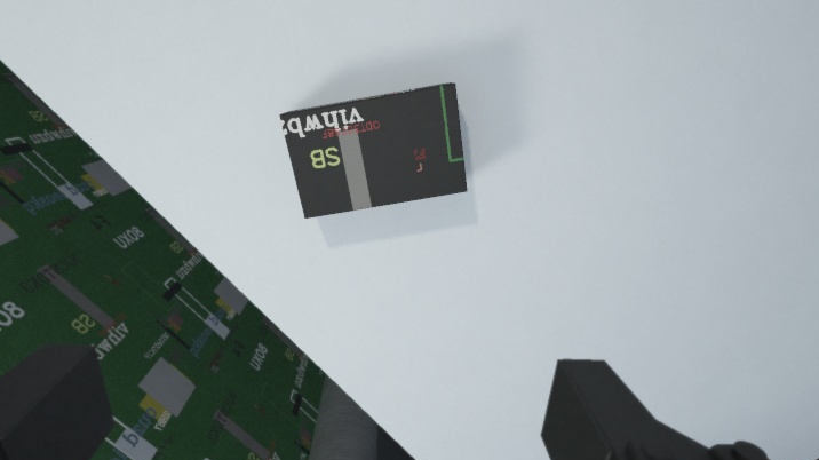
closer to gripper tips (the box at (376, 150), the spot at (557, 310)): the box at (376, 150)
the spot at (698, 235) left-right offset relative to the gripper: 25 cm to the right
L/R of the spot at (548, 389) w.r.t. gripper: right
